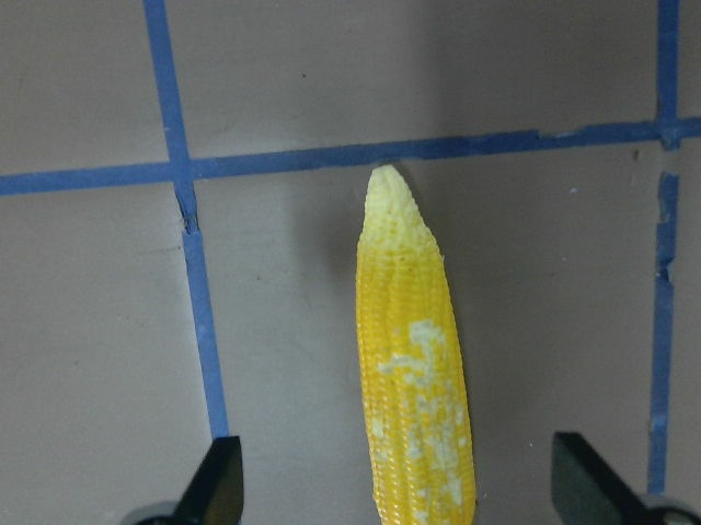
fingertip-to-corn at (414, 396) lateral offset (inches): 0.4 right
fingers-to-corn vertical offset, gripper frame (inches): 0.1 up
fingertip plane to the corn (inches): 1.4
